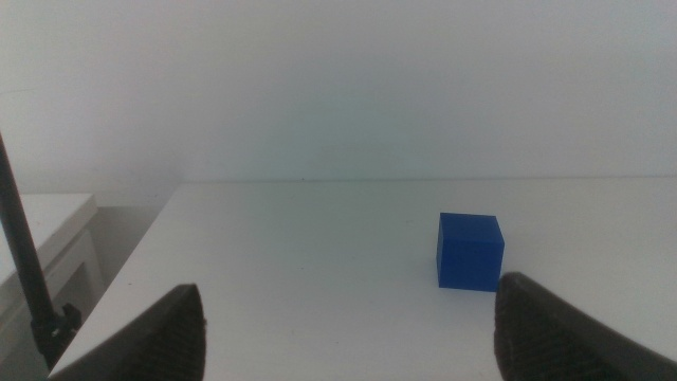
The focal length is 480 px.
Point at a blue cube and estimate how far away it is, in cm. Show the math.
Location: (470, 251)
Opposite edges: (467, 289), (473, 215)
Apparent size = sqrt((473 - 467)**2 + (289 - 215)**2) = 74 px
Actual size ~ 6.7 cm
Depth = focal length * actual size / apparent size = 480 * 6.7 / 74 = 43.5 cm
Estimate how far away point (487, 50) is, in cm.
57.5
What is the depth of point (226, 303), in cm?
41.8
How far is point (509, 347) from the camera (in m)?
0.111
